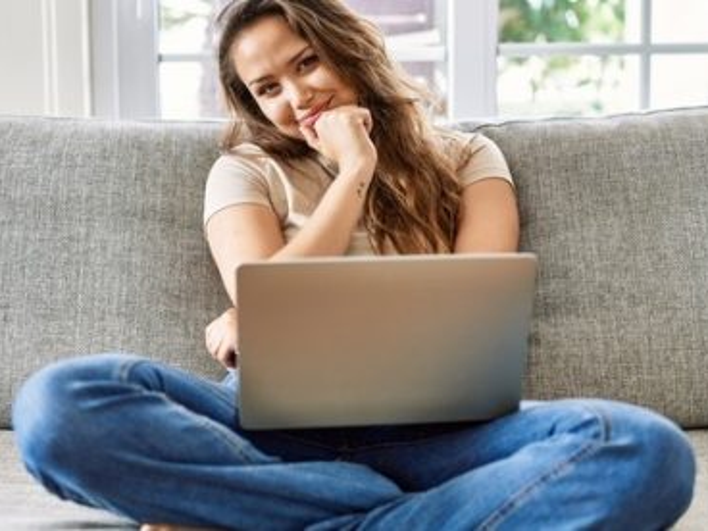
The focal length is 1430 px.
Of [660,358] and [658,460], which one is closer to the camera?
[658,460]

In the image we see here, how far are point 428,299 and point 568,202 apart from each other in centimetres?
72

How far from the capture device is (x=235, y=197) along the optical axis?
1.83 m

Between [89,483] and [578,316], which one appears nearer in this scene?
[89,483]

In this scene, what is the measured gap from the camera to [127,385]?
1.39 m

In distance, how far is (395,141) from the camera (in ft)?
6.26

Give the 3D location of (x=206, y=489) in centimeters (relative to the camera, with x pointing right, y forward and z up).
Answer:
(-14, 139, -22)

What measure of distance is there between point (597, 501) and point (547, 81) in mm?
1541

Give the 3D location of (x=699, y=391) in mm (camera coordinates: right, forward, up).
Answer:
(458, 1905, -167)

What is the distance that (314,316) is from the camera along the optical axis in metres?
1.29

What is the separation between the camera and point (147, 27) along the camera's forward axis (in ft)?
8.76

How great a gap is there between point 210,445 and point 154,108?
1.41 meters

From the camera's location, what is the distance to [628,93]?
108 inches

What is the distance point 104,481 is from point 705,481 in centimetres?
72

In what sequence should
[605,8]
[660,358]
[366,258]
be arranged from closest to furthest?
[366,258], [660,358], [605,8]

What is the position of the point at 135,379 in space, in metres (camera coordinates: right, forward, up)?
(-0.21, 1.41, -0.11)

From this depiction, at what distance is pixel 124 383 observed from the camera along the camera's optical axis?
1392mm

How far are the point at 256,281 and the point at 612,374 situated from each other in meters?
0.78

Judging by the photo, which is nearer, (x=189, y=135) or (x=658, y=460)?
(x=658, y=460)

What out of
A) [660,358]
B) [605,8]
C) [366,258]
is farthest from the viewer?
[605,8]

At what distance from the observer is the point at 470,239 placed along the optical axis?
1833 mm

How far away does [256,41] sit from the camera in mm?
1889

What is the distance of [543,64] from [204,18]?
65cm
